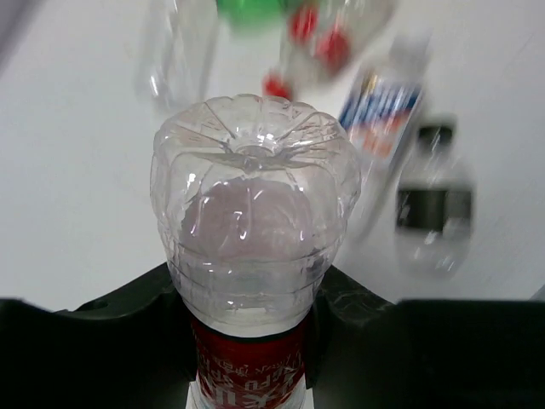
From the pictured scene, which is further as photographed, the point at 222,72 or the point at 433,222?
the point at 222,72

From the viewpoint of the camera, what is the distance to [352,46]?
0.35 metres

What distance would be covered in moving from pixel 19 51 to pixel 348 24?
446 mm

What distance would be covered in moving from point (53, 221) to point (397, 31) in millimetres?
479

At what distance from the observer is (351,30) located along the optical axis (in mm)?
351

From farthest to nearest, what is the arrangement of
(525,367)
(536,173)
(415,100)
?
1. (536,173)
2. (415,100)
3. (525,367)

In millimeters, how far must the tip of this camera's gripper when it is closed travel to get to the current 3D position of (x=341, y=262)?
226

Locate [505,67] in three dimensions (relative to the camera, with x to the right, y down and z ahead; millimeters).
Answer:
(228, -134, 316)

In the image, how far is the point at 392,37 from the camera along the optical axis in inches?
13.42

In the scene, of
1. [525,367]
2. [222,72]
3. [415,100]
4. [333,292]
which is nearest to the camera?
[525,367]

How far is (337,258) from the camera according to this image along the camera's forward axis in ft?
1.17

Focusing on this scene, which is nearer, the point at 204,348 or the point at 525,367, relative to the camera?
the point at 525,367

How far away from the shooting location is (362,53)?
0.35 metres

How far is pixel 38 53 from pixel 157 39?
0.18 metres

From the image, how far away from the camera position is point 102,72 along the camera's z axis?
1.402ft

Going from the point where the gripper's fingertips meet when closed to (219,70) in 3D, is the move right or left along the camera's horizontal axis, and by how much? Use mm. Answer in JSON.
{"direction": "left", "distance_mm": 49}

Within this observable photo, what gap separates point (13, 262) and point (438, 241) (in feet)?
1.79

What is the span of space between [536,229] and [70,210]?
0.53 meters

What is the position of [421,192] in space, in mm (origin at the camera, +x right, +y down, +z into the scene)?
(133, -14, 286)

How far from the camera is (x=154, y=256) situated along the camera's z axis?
410 mm

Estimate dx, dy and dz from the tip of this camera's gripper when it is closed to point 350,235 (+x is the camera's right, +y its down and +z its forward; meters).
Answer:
(0.094, 0.012, 0.203)

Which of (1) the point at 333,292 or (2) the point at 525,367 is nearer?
(2) the point at 525,367

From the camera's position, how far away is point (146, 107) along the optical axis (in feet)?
1.35

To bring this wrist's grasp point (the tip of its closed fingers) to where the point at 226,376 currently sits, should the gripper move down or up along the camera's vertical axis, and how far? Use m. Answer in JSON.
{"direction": "down", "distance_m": 0.030}

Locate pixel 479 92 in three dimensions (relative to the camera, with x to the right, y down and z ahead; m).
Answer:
(0.208, -0.112, 0.321)

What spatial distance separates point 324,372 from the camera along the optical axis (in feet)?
0.20

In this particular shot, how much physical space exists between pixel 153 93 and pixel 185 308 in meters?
0.38
